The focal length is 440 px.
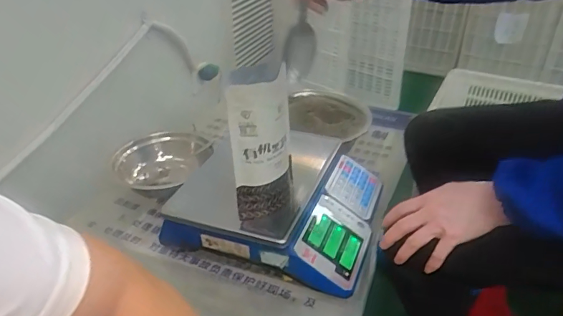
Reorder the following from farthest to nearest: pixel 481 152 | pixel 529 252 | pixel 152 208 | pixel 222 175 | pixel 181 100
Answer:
pixel 181 100
pixel 222 175
pixel 481 152
pixel 152 208
pixel 529 252

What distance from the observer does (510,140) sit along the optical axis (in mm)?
957

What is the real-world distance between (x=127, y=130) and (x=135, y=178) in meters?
0.63

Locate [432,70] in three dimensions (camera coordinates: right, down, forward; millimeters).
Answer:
(919, -530, 2673)

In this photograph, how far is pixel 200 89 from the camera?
142.4 centimetres

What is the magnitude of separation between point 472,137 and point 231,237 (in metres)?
0.61

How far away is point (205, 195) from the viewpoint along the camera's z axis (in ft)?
3.70

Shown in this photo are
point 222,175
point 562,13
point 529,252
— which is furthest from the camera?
point 562,13

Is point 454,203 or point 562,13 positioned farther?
point 562,13

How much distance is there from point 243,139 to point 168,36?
2.609 ft

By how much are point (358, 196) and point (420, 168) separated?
1.014 feet

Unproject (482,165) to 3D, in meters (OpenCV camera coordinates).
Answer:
(0.464, 0.018, 1.016)

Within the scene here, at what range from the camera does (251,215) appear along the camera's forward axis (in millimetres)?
671

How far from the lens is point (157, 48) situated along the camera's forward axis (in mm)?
1301

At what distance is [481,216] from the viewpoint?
58.5 centimetres

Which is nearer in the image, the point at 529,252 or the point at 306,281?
the point at 529,252

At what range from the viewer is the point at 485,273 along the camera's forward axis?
0.64 m

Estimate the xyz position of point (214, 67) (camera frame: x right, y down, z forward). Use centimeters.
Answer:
(-23.2, -31.2, 153.4)

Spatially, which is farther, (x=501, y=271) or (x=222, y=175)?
(x=222, y=175)

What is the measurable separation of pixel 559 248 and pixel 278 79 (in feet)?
1.37

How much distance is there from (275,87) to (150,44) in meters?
0.85

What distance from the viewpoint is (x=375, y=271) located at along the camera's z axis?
1.21 meters

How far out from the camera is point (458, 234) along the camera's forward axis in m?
0.59
